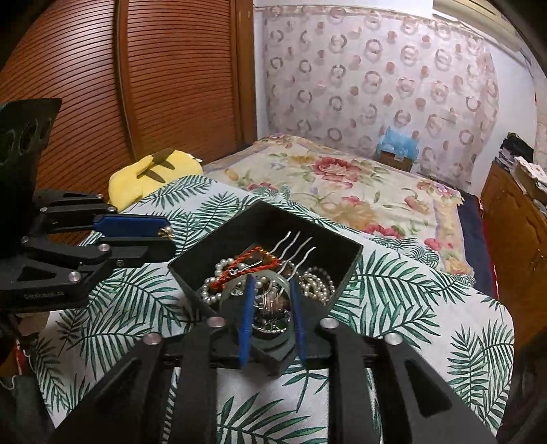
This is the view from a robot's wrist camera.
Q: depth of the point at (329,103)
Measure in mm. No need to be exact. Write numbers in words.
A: one thousand six hundred eighty-three millimetres
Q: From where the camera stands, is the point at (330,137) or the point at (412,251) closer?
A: the point at (412,251)
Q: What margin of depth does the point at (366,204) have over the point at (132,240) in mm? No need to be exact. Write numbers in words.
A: seven hundred eleven millimetres
